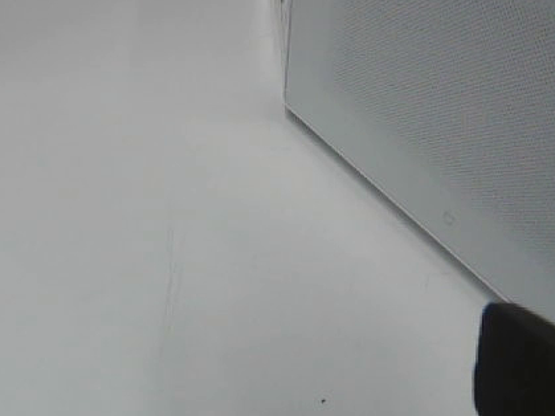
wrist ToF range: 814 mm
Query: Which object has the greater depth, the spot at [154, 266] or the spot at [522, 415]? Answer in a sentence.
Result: Of the spot at [154, 266] and the spot at [522, 415], the one farther from the camera is the spot at [154, 266].
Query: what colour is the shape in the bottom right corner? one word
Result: Black
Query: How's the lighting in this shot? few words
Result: Soft and diffuse, low contrast
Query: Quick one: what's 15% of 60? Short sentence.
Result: 15% of 60 is 9.
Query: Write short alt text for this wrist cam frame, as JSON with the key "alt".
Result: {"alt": "A plain pale surface with a flat-edged, finely textured panel at the upper right and a dark shape in the lower right corner"}
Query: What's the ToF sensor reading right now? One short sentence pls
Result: The wrist ToF sensor reads 814 mm.
